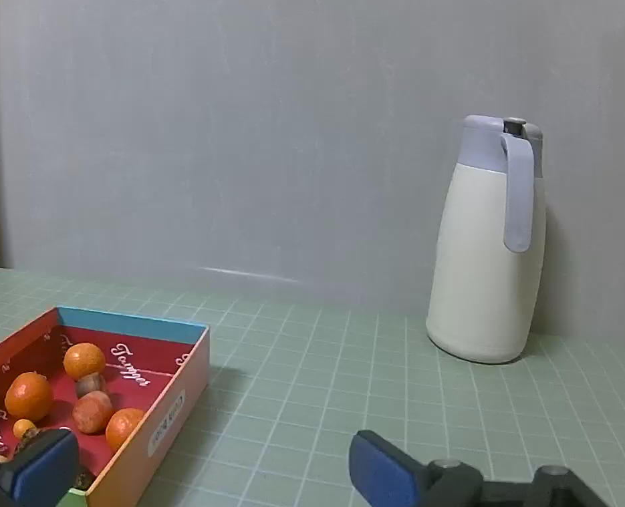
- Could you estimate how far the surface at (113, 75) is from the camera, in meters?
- 0.676 meters.
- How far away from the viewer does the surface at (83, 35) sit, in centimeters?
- 66.9 centimeters.
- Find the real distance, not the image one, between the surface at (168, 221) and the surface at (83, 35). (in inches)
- 13.1 inches.
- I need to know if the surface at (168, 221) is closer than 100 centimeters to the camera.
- Yep.
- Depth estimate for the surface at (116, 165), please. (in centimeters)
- 70.7 centimeters.
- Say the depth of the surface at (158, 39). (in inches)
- 25.7 inches.
